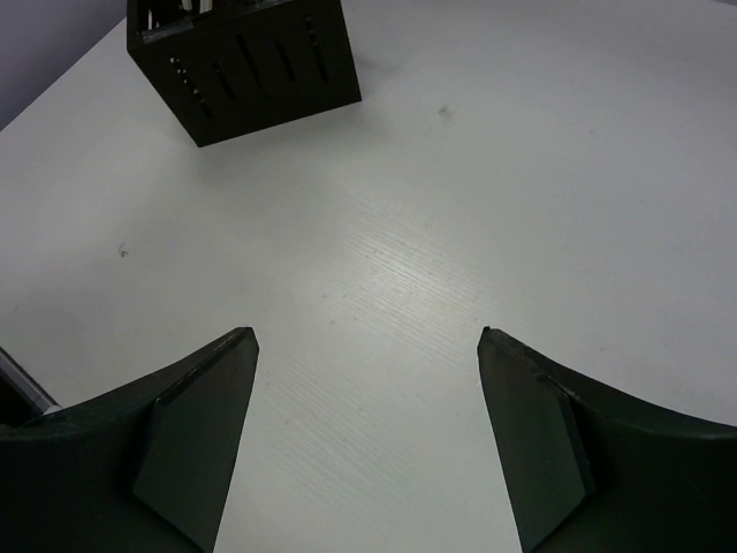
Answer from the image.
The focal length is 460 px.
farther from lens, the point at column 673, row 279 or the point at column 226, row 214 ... the point at column 226, row 214
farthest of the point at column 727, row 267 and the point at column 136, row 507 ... the point at column 727, row 267
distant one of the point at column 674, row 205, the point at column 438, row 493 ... the point at column 674, row 205
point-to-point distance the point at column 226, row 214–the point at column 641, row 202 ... 38.3 centimeters
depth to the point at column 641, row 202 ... 38.9 centimeters
